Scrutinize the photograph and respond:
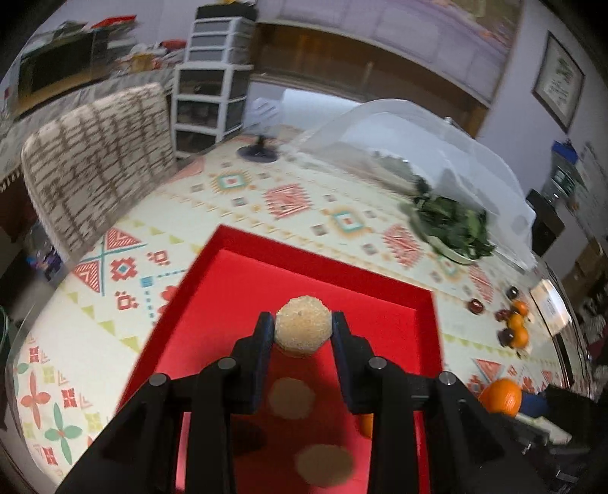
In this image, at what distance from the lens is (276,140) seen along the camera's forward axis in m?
0.488

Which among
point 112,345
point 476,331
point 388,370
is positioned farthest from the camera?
point 476,331

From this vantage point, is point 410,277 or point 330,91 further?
point 330,91

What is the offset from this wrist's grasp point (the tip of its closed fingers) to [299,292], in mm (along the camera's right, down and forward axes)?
(-3, -1, 91)

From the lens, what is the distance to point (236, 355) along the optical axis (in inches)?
3.34

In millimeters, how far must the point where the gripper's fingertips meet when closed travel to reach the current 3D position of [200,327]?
95

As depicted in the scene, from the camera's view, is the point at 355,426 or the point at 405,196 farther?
the point at 405,196

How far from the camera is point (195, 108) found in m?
1.068

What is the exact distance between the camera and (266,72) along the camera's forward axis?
1161mm

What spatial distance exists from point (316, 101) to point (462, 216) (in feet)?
2.274

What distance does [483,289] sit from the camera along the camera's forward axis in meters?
0.315

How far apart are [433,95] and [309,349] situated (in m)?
1.606

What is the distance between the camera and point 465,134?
1.328 ft

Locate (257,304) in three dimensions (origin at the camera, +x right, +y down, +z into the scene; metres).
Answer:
(-0.040, 0.041, 0.202)

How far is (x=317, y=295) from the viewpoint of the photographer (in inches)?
8.84

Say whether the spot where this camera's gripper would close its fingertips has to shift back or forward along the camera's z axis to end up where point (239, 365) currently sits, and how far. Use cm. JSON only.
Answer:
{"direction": "back", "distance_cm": 5.4}

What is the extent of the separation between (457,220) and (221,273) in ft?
1.188

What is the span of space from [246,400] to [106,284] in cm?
20.2

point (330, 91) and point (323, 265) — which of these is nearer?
point (323, 265)

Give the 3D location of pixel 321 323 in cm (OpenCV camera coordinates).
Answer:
(0.9, 3.2, 11.0)

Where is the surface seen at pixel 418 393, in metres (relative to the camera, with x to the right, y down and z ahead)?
(0.039, 0.046, 0.062)

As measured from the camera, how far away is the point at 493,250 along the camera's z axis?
335 millimetres

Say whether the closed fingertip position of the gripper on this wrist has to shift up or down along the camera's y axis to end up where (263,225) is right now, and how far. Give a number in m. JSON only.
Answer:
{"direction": "up", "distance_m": 0.074}

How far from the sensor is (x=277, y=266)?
0.233m

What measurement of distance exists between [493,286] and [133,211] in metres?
0.597

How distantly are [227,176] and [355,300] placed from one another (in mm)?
263

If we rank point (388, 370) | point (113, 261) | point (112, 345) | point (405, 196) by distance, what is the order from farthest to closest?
point (405, 196), point (113, 261), point (112, 345), point (388, 370)
